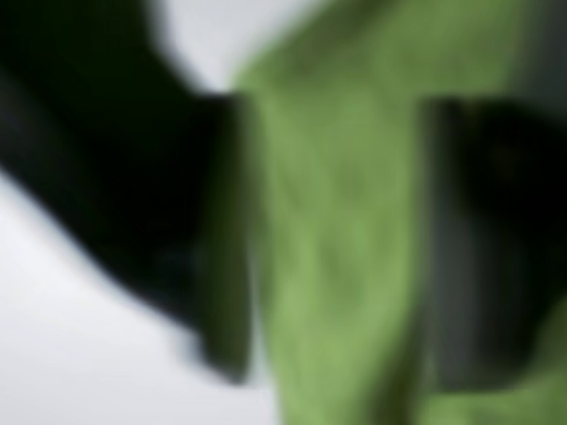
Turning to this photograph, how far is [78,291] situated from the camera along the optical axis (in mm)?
223

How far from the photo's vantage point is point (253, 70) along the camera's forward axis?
208 mm

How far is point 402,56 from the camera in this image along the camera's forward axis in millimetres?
193

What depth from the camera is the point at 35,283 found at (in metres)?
0.229

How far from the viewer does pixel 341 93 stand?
0.642ft

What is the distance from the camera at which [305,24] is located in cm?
20.5

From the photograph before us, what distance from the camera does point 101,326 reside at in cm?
22.1

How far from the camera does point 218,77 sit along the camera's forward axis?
215mm

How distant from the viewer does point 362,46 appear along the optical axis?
0.650ft
